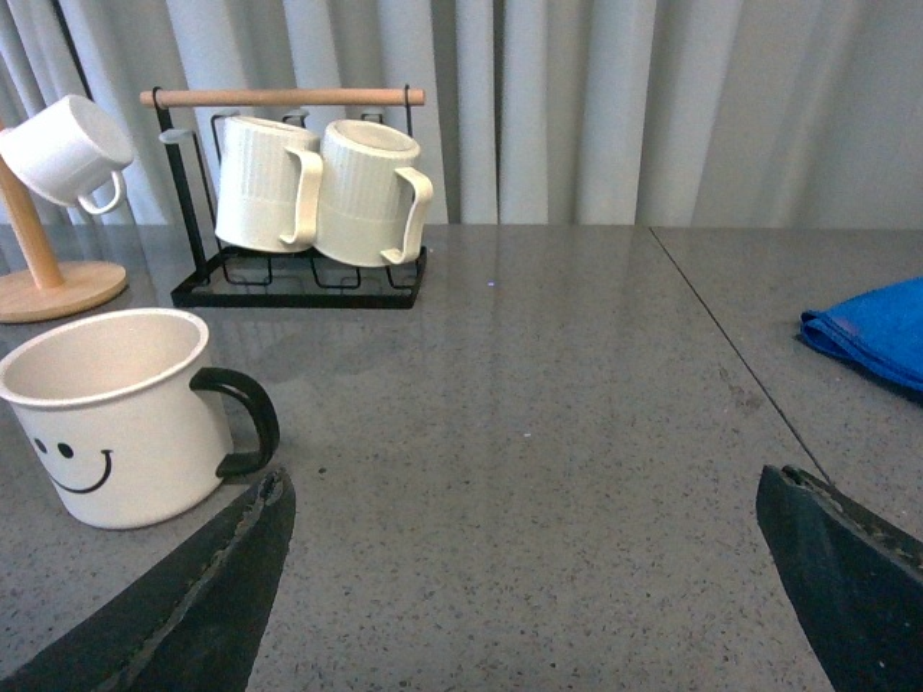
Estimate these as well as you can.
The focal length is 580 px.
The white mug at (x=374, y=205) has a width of 8.8 cm.
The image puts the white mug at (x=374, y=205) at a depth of 44.9 cm.
